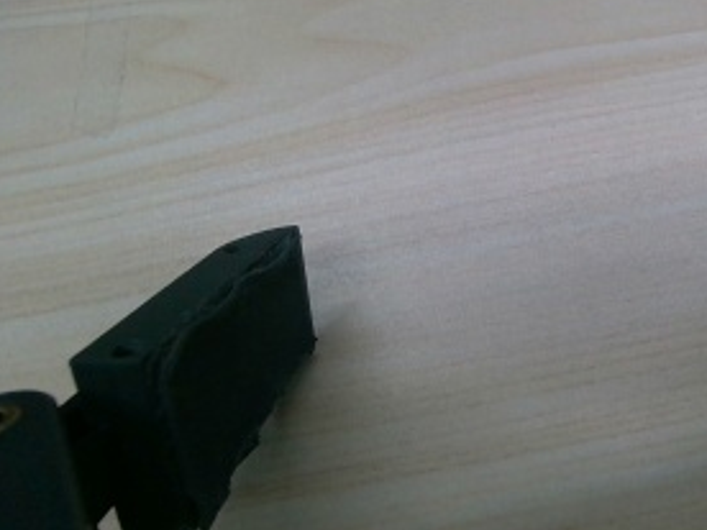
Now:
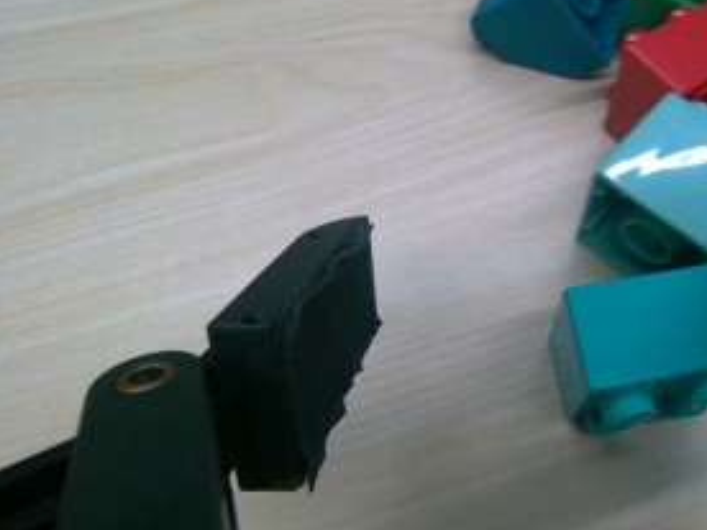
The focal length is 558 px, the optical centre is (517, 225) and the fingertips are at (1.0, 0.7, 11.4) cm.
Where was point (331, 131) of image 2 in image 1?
out of view
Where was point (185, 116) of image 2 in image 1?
[607, 4]
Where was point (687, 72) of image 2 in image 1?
out of view
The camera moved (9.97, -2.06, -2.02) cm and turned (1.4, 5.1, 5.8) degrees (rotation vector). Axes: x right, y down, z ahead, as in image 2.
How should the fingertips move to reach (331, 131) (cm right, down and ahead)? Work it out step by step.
Match in image 1: out of view, so can't triangulate
Estimated depth ≈ 15.8 cm
Right of the camera = (x - centre x) · depth / focal length = (331 - 517) · 15.8 / 558 = -5.3 cm
Down from the camera = (y - centre y) · depth / focal length = (131 - 225) · 15.8 / 558 = -2.7 cm
From the fingertips = (right, down, depth) - fingertips = (-5.3, -2.7, 15.8) - (1.0, 0.7, 11.4) = (-6.3, -3.4, 4.4) cm
Between the fingers? no
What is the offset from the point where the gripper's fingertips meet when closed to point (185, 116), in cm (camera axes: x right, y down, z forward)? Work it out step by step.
Match in image 1: (607, 4)
Lens distortion: small
Corrected for the turn = (607, 4) rotated by (-1.4, -5.1, -5.8) degrees = (535, 16)
Parallax in x = 535 - 185 = 350 px
Pixels from centre = 535 - 517 = 18 px
Depth = (focal length · move right - pixels from centre · move ahead) / parallax = (558 · 9.97 - 18 · (-2.02)) / 350 = (5563.26 - (-36.36)) / 350 = 5599.62 / 350 = 16.0 cm
Right of the camera = (x - centre x) · depth / focal length = (185 - 517) · 16.0 / 558 = -9.5 cm
Down from the camera = (y - centre y) · depth / focal length = (116 - 225) · 16.0 / 558 = -3.1 cm
From the fingertips = (right, down, depth) - fingertips = (-9.5, -3.1, 16.0) - (1.0, 0.7, 11.4) = (-10.5, -3.8, 4.6) cm
Between the fingers? no
